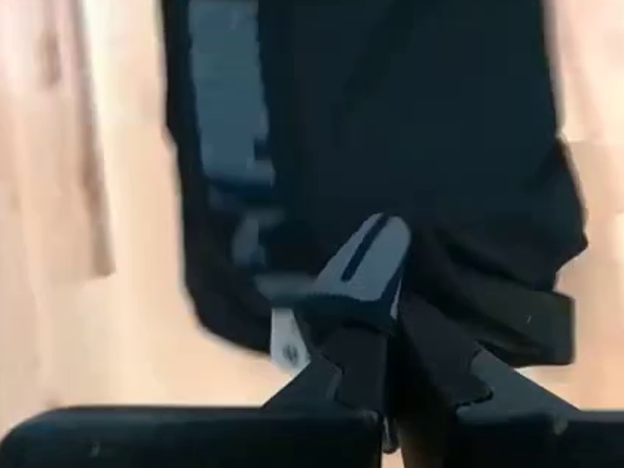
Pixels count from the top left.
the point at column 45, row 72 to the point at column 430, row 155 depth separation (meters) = 0.051
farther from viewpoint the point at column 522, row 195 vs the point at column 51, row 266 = point at column 51, row 266
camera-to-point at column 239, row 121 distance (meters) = 0.229
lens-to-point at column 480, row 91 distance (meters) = 0.219
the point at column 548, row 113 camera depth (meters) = 0.216
